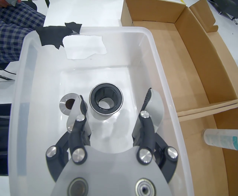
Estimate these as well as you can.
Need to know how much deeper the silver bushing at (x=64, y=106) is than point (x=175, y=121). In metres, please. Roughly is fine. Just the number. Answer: 0.04
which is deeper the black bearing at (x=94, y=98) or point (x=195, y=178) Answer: point (x=195, y=178)
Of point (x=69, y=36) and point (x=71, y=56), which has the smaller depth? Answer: point (x=69, y=36)
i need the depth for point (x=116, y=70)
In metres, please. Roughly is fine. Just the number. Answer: 0.23
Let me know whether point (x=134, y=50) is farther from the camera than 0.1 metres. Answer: Yep
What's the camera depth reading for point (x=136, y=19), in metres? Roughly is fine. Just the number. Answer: 0.28
